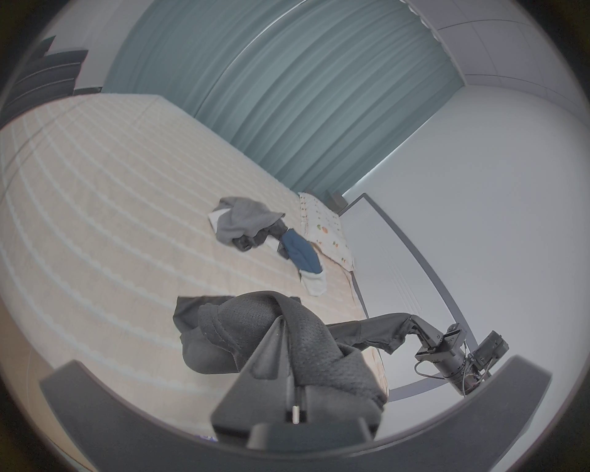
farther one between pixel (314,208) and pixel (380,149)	pixel (380,149)
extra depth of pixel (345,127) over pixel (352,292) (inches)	17
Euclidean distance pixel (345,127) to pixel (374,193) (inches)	27
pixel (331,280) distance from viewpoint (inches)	32
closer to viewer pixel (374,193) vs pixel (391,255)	pixel (391,255)
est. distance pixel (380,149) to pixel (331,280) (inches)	59
